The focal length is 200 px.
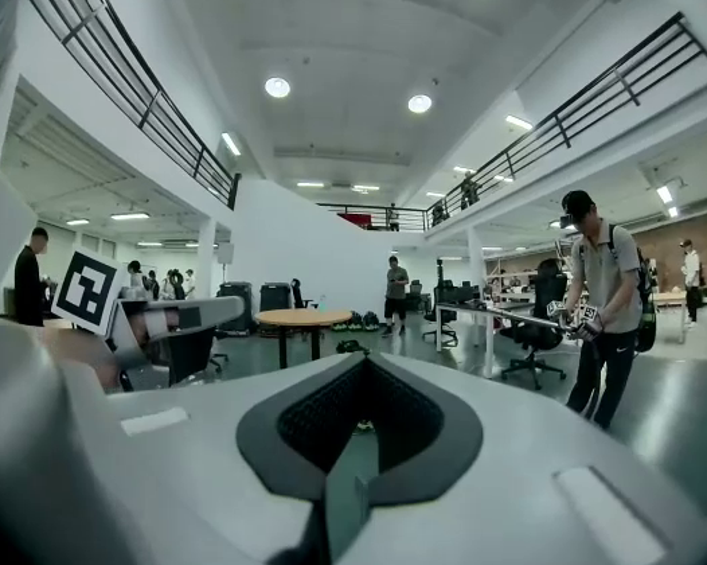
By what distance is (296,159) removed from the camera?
620.7 cm

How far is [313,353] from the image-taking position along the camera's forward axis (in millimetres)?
1963

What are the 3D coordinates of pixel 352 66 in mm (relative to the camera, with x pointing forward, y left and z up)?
(2974, 121, 4653)

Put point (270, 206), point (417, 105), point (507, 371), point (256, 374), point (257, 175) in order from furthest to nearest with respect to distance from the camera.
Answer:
point (257, 175) > point (270, 206) > point (417, 105) > point (256, 374) > point (507, 371)

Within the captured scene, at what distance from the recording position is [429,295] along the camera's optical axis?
254.91 inches

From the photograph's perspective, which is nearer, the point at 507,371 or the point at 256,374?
the point at 507,371

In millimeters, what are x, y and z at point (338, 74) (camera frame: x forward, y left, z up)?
(3193, 459, 4635)

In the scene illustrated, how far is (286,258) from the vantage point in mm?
4371

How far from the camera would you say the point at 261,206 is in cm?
440.9

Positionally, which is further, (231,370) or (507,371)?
(231,370)

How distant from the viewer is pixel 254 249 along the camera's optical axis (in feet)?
14.200

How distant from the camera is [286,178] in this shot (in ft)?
23.697

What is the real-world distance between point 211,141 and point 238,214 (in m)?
1.999

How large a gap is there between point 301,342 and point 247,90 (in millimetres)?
5831

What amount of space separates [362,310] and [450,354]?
2289mm

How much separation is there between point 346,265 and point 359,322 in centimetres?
129.1

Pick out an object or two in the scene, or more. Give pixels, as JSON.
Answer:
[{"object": "long wand", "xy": [539, 320]}]

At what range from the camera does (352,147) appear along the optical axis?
18.920 feet
